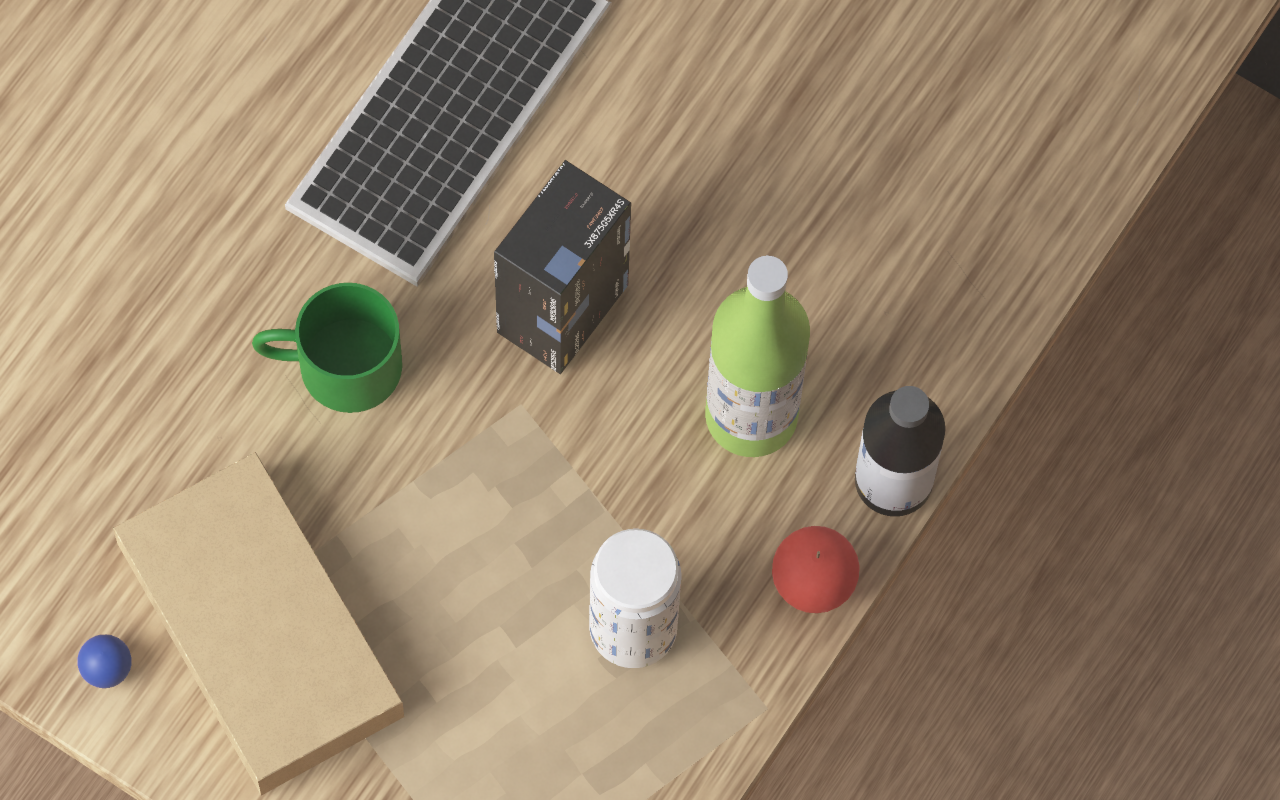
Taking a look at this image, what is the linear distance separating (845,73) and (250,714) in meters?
0.750

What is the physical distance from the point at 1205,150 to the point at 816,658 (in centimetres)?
113.5

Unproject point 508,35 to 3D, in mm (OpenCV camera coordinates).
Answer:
(-110, -305, 3717)

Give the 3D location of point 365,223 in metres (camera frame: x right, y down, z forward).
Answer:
(-0.226, -0.145, 3.654)

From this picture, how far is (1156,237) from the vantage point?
14.619ft

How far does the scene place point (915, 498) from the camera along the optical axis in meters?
3.558

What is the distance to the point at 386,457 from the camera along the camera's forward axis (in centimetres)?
360.1

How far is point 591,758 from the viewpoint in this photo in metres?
3.514

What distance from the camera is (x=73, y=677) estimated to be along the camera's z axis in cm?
353.1

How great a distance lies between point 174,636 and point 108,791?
0.768 m

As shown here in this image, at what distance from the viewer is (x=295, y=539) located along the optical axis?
11.579 feet

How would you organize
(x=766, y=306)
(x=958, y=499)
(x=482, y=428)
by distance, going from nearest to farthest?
1. (x=766, y=306)
2. (x=482, y=428)
3. (x=958, y=499)

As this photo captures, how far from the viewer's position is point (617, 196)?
11.465 ft

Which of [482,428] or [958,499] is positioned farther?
[958,499]

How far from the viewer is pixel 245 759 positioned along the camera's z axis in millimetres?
3466

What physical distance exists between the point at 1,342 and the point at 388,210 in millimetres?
335

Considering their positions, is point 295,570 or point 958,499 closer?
point 295,570

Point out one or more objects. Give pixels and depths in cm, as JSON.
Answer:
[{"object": "jar", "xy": [634, 598], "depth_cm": 340.0}, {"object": "bottle", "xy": [757, 363], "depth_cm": 342.2}]
